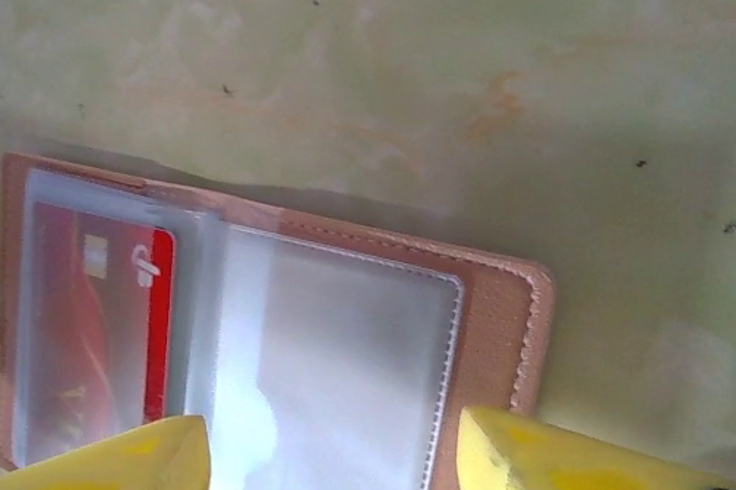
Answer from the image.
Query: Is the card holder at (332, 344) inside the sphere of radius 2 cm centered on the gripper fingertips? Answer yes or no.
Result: No.
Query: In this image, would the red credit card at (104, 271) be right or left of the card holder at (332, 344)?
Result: Left.
